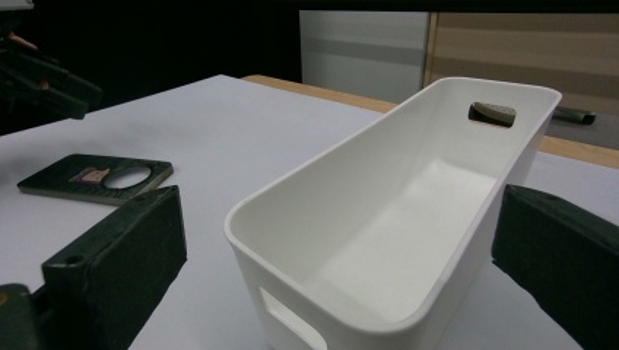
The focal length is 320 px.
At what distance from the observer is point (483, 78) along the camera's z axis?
1337mm

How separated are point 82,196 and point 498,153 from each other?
42.6 cm

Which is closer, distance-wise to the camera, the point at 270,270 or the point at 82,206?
the point at 270,270

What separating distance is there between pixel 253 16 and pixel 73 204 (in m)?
1.32

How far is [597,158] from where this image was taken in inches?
14.14

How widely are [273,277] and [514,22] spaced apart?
4.810ft

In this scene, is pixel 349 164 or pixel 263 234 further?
pixel 349 164

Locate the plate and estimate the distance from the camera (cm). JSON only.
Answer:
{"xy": [94, 177], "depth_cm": 36.2}

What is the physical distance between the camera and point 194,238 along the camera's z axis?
0.28 meters

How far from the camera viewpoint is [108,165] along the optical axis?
0.38 meters

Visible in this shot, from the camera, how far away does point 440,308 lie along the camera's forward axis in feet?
0.41

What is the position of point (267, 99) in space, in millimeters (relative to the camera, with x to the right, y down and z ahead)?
(-75, -138, 584)

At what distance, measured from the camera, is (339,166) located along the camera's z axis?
215 millimetres

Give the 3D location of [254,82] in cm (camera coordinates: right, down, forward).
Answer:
(-12.6, -21.6, 74.0)

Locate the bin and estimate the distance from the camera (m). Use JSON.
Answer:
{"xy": [380, 241], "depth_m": 0.258}

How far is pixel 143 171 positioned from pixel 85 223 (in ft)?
0.30

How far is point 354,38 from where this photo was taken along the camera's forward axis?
5.295 feet

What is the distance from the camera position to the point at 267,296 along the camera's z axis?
0.15m

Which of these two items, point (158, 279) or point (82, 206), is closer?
point (158, 279)
